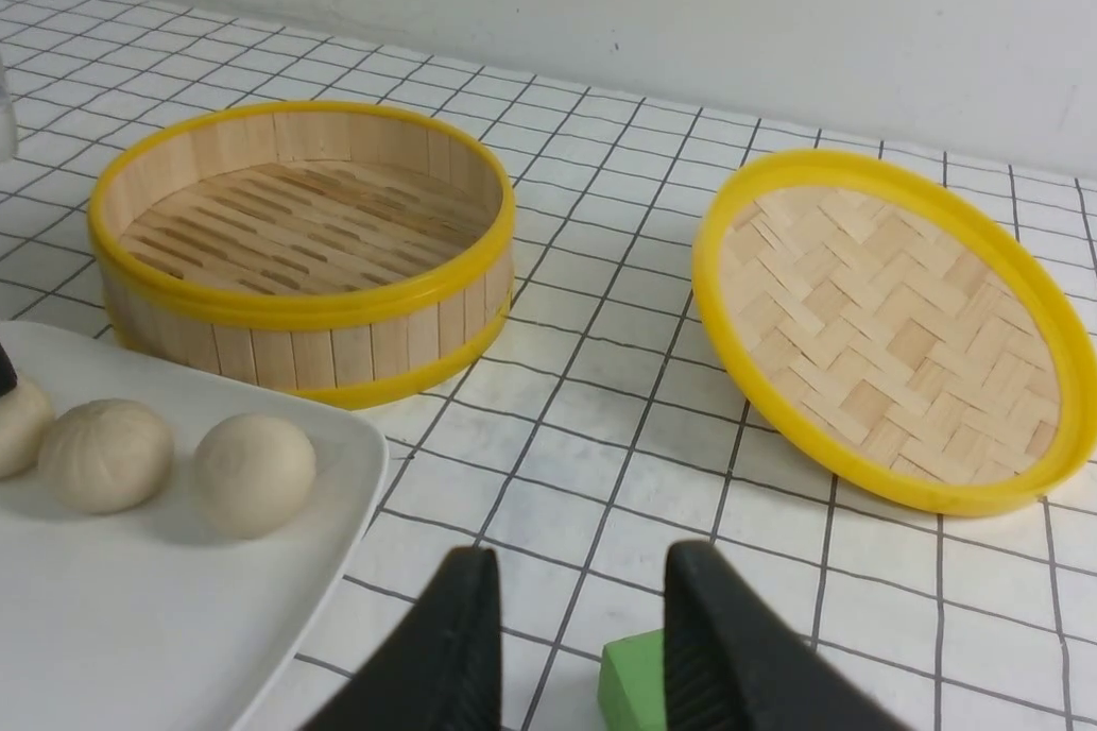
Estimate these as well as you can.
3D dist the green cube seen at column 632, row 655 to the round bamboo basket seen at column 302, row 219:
0.333 m.
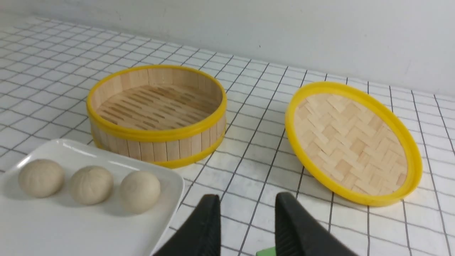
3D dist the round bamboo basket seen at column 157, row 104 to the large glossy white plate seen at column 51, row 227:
0.257 m.
